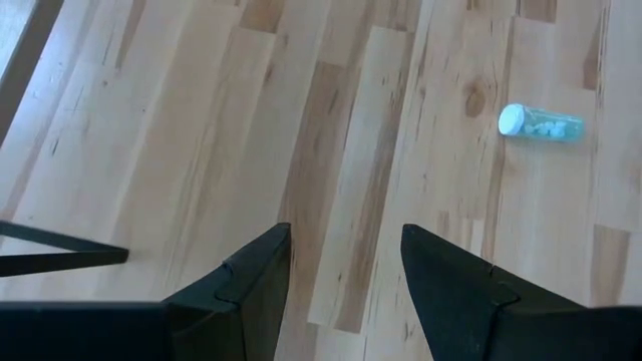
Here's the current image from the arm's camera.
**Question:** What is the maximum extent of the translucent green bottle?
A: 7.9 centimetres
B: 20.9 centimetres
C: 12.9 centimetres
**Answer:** A

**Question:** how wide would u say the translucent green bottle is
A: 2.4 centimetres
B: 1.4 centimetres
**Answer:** A

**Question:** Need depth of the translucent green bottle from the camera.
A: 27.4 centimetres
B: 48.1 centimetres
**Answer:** A

